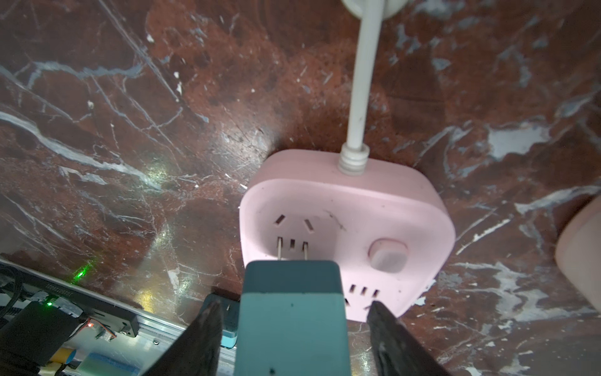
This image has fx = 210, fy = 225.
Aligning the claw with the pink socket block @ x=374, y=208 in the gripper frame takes three centimetres right and four centimetres up.
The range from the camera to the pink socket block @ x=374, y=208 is nine centimetres.
